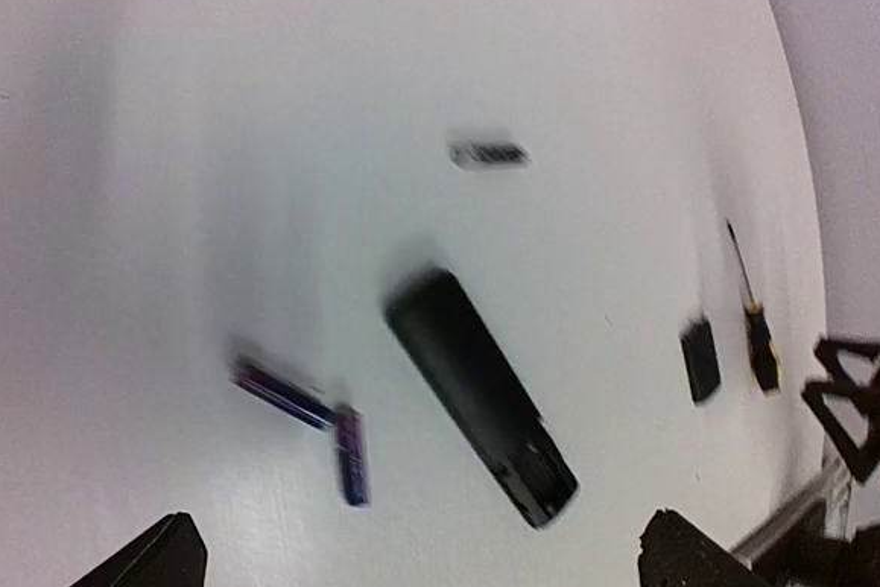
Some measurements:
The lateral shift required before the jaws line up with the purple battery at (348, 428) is 3 centimetres to the left.
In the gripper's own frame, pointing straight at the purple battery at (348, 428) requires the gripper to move down.
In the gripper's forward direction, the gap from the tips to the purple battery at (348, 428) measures 11 centimetres.
